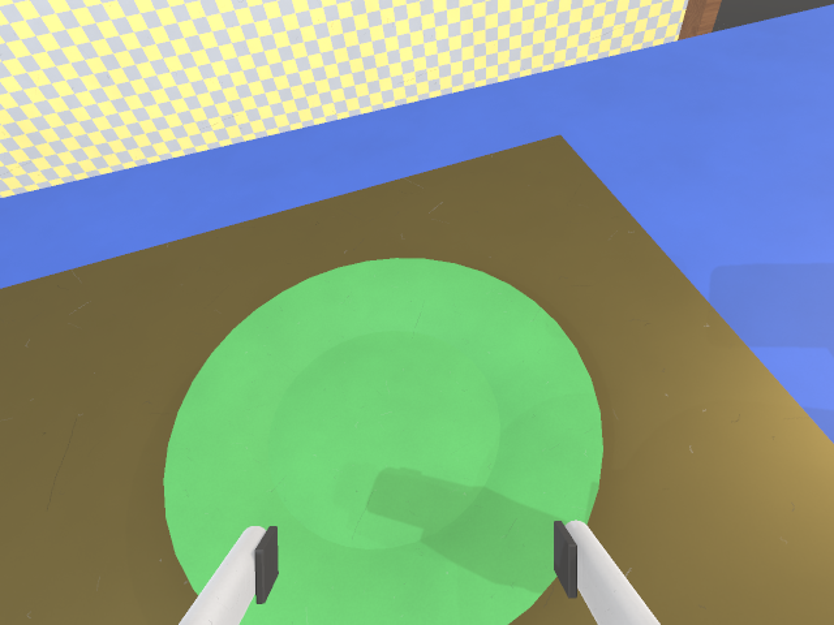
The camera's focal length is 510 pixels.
Is my end effector aligned on the plate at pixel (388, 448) inside 3.1 centimeters? True or false? true
Tell me how the hand must move, in its own frame, to be at point (671, 448). Round it. About 10 centimeters right, 1 centimeter up and 6 centimeters forward.
How should the jaws travel relative to themselves to get to point (44, 576)? Round it. That's 15 centimeters left, 4 centimeters down and 5 centimeters forward.
how far do the fingers have to go forward to get to the plate
Round it. 7 centimeters along the approach axis.
how far ahead of the gripper tips is point (739, 242) along its axis
Round it. 13 centimeters or so.
Identify whether point (739, 242) is left or right of the gripper in the image. Right!
